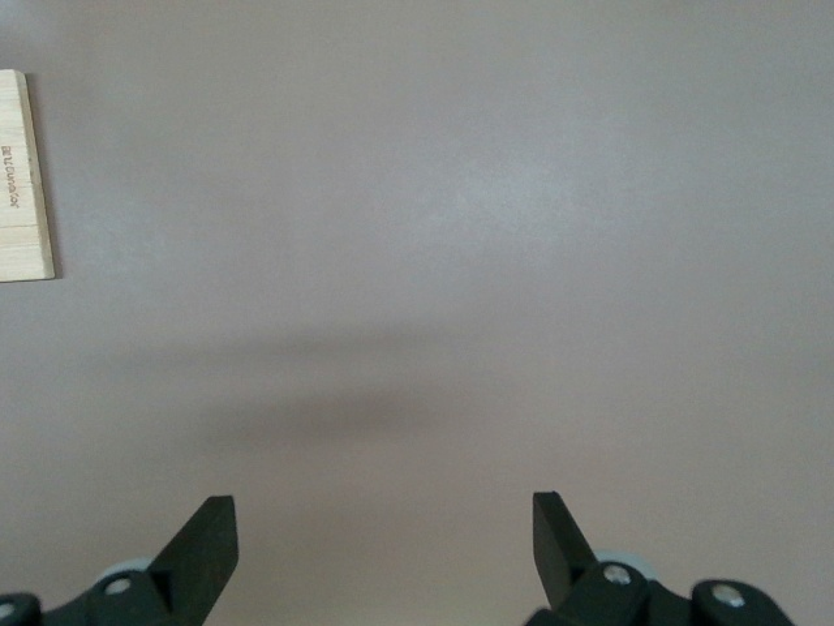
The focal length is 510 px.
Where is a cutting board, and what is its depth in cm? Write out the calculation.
Position in the image: (22, 178)
Opposite edges: (28, 84), (28, 281)
Size in pixels = 281 - 84 = 197 px
True size ≈ 22.9 cm
Distance from the camera = focal length · true size / size in pixels = 510 · 22.9 / 197 = 59.3 cm
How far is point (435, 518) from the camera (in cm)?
63.3
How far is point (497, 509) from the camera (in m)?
0.629
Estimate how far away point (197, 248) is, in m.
0.601
